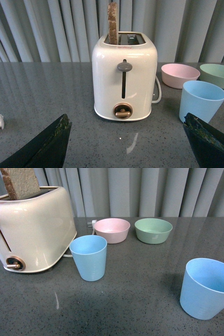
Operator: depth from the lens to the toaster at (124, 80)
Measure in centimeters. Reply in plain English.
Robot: From the viewpoint of this photo, the toaster at (124, 80) is 24.6cm away.
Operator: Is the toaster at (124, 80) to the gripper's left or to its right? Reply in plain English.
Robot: From the hand's current position, the toaster at (124, 80) is to the right.
